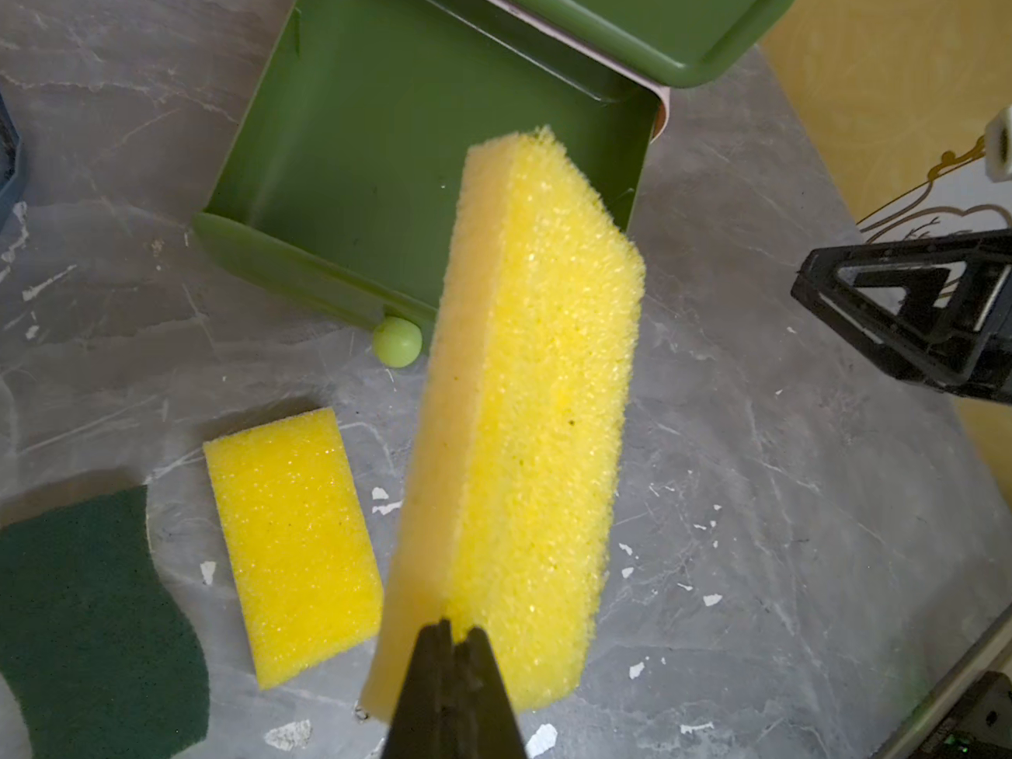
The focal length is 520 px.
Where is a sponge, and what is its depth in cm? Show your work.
Location: (307, 577)
Edge pixels: (232, 564), (366, 530)
Size in pixels = √((366 - 232)² + (564 - 530)²) = 138 px
Real size ≈ 6.7 cm
Distance = focal length × real size / size in pixels = 520 × 6.7 / 138 = 25.2 cm
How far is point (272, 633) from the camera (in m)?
0.250
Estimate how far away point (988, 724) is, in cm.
39.6
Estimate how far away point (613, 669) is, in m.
0.322
